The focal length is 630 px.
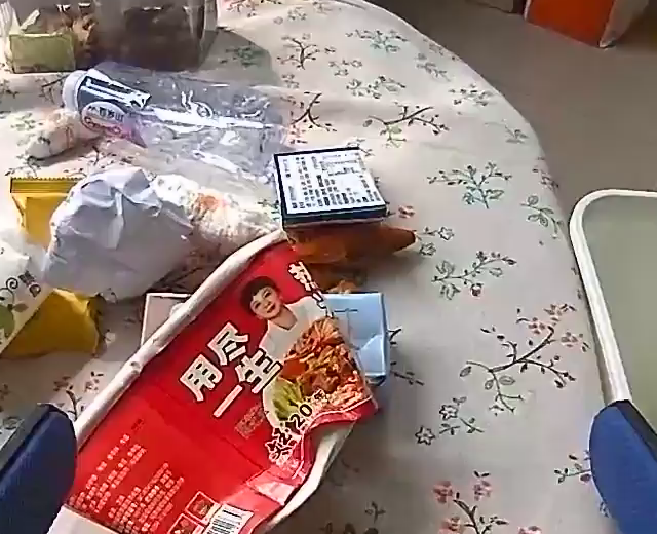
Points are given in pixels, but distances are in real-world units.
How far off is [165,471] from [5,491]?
0.159 metres

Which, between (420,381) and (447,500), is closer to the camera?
(447,500)

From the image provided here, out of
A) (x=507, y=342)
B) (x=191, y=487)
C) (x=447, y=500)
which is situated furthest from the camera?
(x=507, y=342)

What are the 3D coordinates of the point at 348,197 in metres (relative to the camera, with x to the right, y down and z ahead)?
(0.011, -0.039, 0.355)

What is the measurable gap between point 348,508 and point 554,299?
6.79 inches

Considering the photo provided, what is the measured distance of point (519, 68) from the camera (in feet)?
3.423

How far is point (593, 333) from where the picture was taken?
1.122 ft

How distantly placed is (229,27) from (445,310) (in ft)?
1.215

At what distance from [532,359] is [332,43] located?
35.1 cm

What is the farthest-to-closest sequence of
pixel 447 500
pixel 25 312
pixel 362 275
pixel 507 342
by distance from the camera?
1. pixel 362 275
2. pixel 507 342
3. pixel 25 312
4. pixel 447 500

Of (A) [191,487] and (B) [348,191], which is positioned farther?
(B) [348,191]

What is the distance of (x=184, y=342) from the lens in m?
0.258

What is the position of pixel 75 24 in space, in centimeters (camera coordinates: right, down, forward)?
(-22.5, -21.2, 49.9)

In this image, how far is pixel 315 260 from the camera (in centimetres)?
34.9

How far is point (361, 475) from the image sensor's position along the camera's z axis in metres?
0.285

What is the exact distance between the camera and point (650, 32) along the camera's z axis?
1.171 meters

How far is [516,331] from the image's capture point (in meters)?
0.339

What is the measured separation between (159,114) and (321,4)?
25.9 centimetres

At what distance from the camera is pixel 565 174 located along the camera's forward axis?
0.854 metres

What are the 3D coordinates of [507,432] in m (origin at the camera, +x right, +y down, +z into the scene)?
(0.088, 0.083, 0.298)

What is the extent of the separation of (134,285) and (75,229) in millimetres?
47

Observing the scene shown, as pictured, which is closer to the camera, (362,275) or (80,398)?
(80,398)

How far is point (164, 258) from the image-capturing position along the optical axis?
0.335 m
